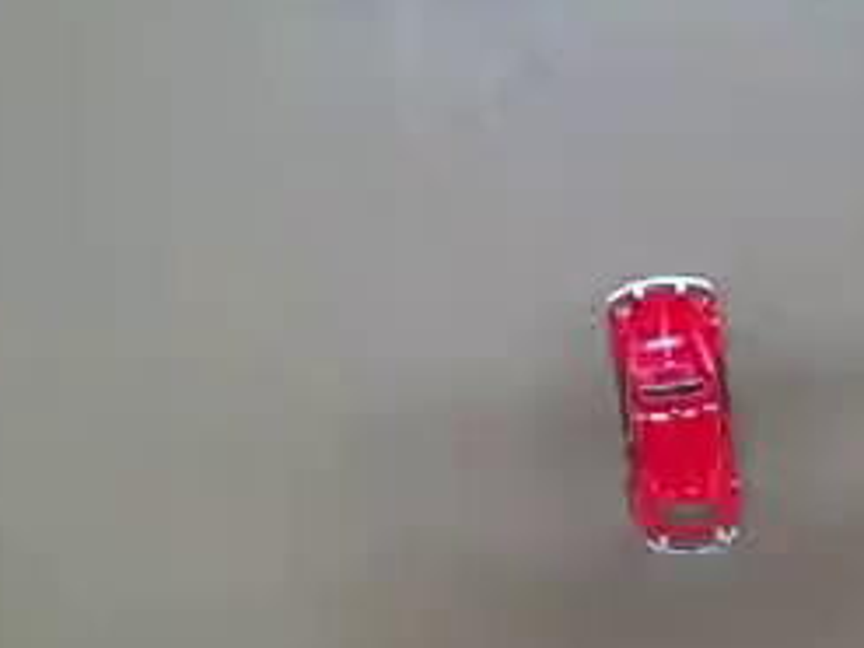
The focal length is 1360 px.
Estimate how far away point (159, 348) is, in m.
0.568
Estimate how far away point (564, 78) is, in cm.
54.9
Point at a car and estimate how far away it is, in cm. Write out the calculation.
Position in the image: (676, 422)
Edge pixels: (660, 277), (691, 552)
Size in pixels = sqrt((691 - 660)^2 + (552 - 277)^2) = 277 px
True size: about 11.4 cm
Distance from the camera = focal length * true size / size in pixels = 1360 * 11.4 / 277 = 56.0 cm
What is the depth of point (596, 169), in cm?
55.5
